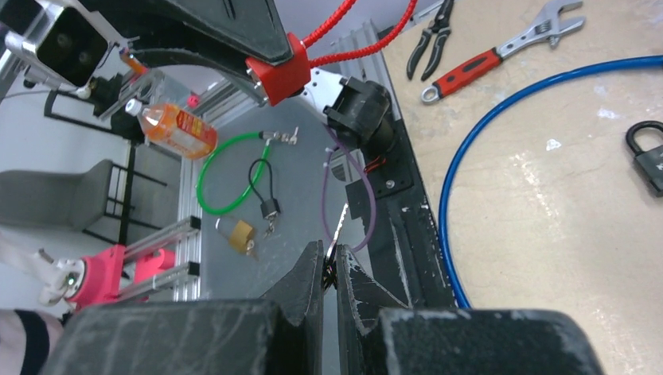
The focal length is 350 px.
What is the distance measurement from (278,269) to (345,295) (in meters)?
0.56

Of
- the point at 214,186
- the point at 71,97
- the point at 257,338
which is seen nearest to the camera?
the point at 257,338

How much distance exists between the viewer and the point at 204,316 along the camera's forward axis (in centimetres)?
3.2

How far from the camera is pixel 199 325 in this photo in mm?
32

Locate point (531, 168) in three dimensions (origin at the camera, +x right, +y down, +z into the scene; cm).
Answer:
(26.9, -2.6, 45.9)

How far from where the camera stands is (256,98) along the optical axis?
0.81 metres

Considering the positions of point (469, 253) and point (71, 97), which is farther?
point (71, 97)

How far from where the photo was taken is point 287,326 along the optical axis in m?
0.04

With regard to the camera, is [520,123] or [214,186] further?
[214,186]

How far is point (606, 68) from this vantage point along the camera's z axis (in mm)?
444

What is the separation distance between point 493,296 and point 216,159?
668mm

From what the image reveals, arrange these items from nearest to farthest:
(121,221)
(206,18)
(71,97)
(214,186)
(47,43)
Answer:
(206,18) → (47,43) → (214,186) → (71,97) → (121,221)

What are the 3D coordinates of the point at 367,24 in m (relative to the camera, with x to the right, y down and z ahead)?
(0.075, -0.341, 0.721)

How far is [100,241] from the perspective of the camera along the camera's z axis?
2256 mm

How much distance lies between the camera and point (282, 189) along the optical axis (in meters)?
0.69

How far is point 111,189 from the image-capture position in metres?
2.34

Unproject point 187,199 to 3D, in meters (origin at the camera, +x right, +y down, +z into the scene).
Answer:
(-0.353, 0.030, 0.850)

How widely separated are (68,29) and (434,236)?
0.45m

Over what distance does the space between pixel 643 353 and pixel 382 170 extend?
38.4cm

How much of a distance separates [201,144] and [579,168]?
2.417 feet

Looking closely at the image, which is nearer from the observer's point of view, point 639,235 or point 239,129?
point 639,235

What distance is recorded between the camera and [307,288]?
0.288 feet

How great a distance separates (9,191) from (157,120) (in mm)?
1881
